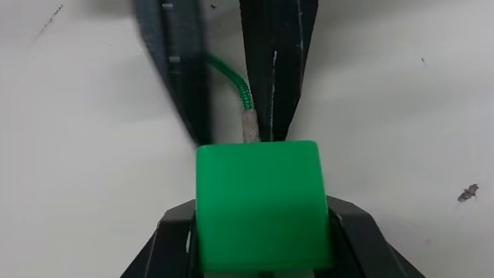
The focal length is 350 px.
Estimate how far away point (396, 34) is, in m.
0.119
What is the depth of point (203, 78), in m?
0.087
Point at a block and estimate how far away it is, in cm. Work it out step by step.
Pixel: (262, 215)
Endpoints: (197, 209), (326, 203)
Apparent size = sqrt((326 - 197)^2 + (209 - 203)^2) = 129 px
Actual size ≈ 2.8 cm
Distance = focal length * actual size / apparent size = 350 * 2.8 / 129 = 7.6 cm
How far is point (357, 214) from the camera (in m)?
0.074
